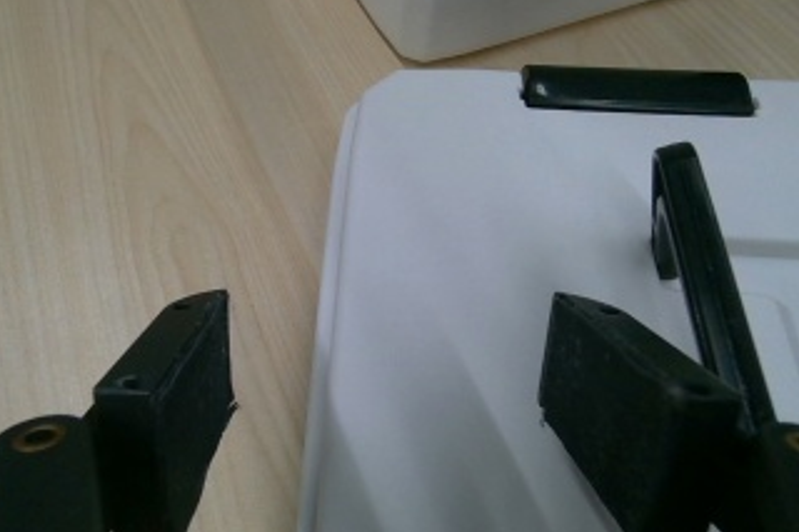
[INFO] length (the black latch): 68 millimetres
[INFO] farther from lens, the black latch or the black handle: the black latch
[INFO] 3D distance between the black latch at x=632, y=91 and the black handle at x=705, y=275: 87 millimetres
